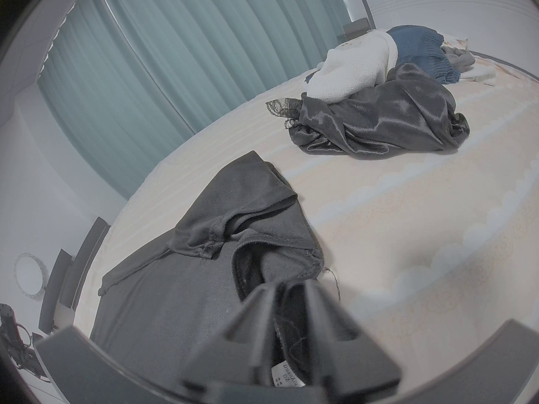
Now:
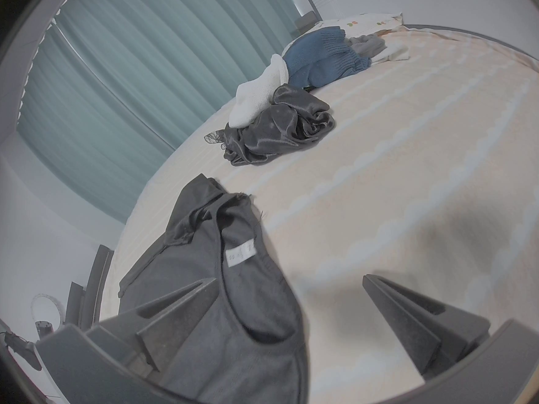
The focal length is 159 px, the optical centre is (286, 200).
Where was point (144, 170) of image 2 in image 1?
[159, 149]
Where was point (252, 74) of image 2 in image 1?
[292, 72]
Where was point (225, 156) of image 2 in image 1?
[295, 136]
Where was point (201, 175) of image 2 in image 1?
[253, 153]
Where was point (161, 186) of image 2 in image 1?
[176, 168]
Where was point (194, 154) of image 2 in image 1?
[224, 136]
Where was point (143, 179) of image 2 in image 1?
[156, 159]
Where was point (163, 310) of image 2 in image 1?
on the gripper
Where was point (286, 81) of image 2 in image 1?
[395, 62]
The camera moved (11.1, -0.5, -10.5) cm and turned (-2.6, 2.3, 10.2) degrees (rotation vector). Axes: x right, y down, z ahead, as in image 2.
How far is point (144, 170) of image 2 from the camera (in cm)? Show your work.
In image 1: (159, 149)
Lens distortion: too large to triangulate
Estimated depth ≈ 142.0 cm
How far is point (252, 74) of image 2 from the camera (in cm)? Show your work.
In image 1: (292, 72)
Lens distortion: too large to triangulate
Estimated depth ≈ 115.4 cm
